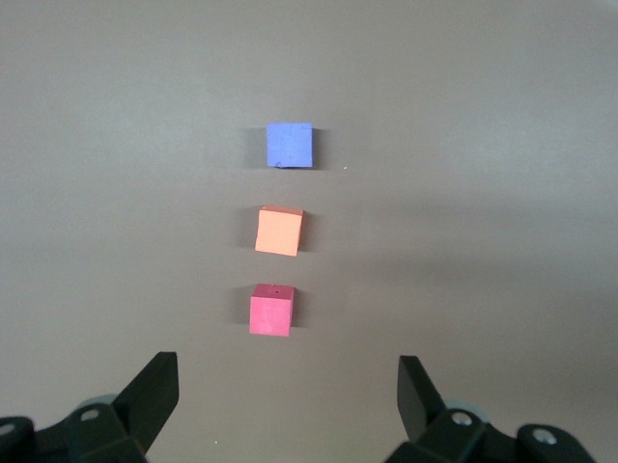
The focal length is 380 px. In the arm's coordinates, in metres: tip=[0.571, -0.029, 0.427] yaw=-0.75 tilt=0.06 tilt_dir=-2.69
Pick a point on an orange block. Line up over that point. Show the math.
Orange block: pixel (280, 230)
Spot straight below the gripper: (311, 236)
Error right in the picture ≈ -0.042 m
Error up in the picture ≈ 0.018 m
Picture right, in the arm's axes = (cos(yaw), sin(yaw)) = (cos(-0.75), sin(-0.75)) = (0.732, -0.682)
Picture up, in the arm's axes = (-sin(yaw), cos(yaw)) = (0.682, 0.732)
Move = error right × picture right + error up × picture up = -0.042 × (0.732, -0.682) + 0.018 × (0.682, 0.732) = (-0.018, 0.042) m
Target = tip + move = (0.571, -0.029) + (-0.018, 0.042) = (0.553, 0.013) m
Distance to move = √((-0.018)² + 0.042²) = 0.046 m
Lined up already (within 0.02 m)? 0.046 ≥ 0.02, so no
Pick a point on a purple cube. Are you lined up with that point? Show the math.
Purple cube: pixel (291, 145)
Spot straight below the gripper: (311, 236)
Error right in the picture ≈ -0.023 m
Error up in the picture ≈ 0.136 m
Picture right, in the arm's axes = (cos(yaw), sin(yaw)) = (cos(-0.75), sin(-0.75)) = (0.732, -0.682)
Picture up, in the arm's axes = (-sin(yaw), cos(yaw)) = (0.682, 0.732)
Move = error right × picture right + error up × picture up = -0.023 × (0.732, -0.682) + 0.136 × (0.682, 0.732) = (0.076, 0.115) m
Target = tip + move = (0.571, -0.029) + (0.076, 0.115) = (0.647, 0.086) m
Distance to move = √(0.076² + 0.115²) = 0.138 m
Lined up (within 0.02 m)? 0.138 ≥ 0.02, so no
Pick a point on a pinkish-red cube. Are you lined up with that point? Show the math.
Pinkish-red cube: pixel (272, 310)
Spot straight below the gripper: (311, 236)
Error right in the picture ≈ -0.058 m
Error up in the picture ≈ -0.102 m
Picture right, in the arm's axes = (cos(yaw), sin(yaw)) = (cos(-0.75), sin(-0.75)) = (0.732, -0.682)
Picture up, in the arm's axes = (-sin(yaw), cos(yaw)) = (0.682, 0.732)
Move = error right × picture right + error up × picture up = -0.058 × (0.732, -0.682) + (-0.102) × (0.682, 0.732) = (-0.112, -0.035) m
Target = tip + move = (0.571, -0.029) + (-0.112, -0.035) = (0.459, -0.064) m
Distance to move = √((-0.112)² + (-0.035)²) = 0.117 m
Lined up (within 0.02 m)? 0.117 ≥ 0.02, so no
